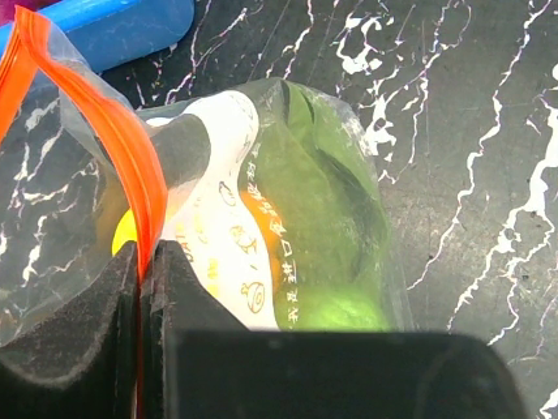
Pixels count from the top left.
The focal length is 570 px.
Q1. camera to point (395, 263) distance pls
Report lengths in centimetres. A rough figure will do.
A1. 36 cm

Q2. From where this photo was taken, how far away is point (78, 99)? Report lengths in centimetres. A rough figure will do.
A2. 16 cm

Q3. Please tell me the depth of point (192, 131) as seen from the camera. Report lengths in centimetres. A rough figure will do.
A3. 18 cm

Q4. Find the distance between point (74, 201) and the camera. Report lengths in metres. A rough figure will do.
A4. 0.21 m

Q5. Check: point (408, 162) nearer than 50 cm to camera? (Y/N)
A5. Y

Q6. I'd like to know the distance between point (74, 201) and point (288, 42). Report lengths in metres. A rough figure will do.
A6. 0.24 m

